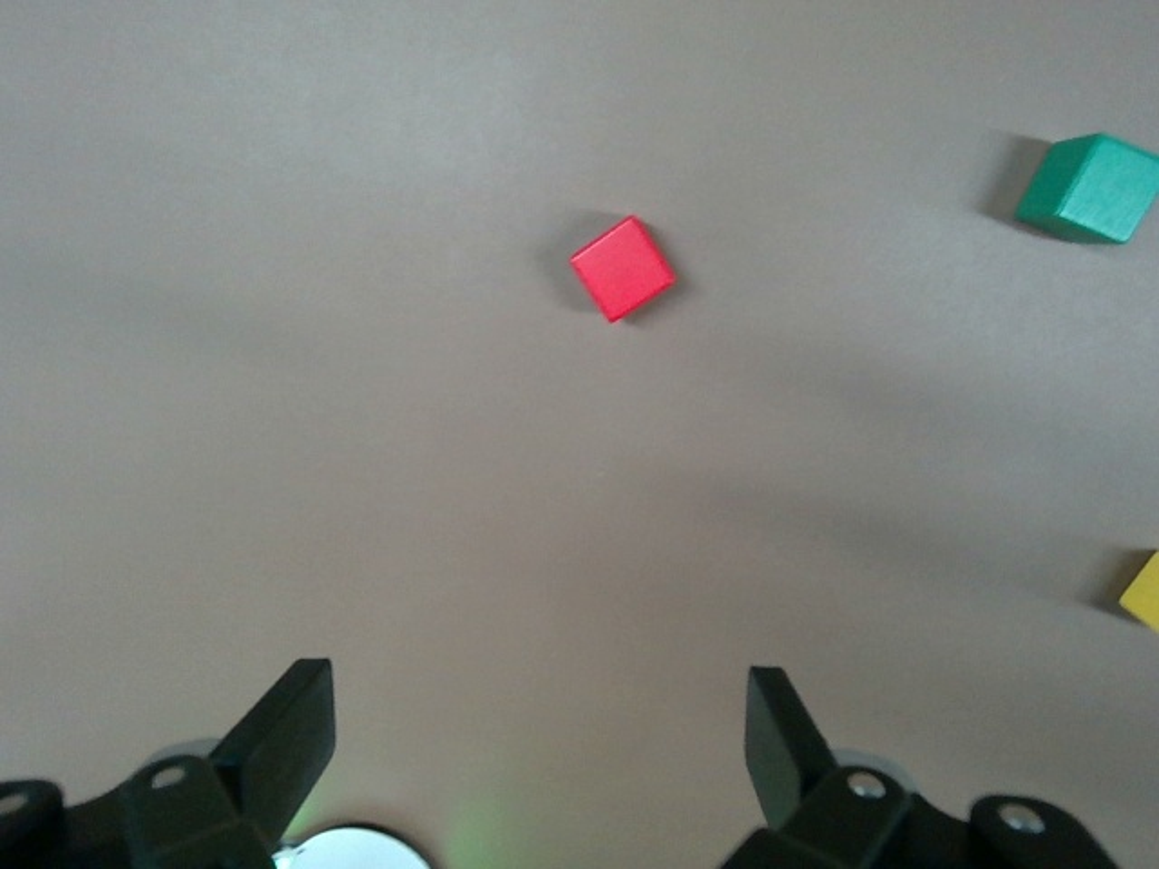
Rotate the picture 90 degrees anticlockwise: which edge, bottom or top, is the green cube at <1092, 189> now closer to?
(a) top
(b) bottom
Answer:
(a) top
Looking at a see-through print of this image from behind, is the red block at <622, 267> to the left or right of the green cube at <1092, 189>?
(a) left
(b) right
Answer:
(b) right
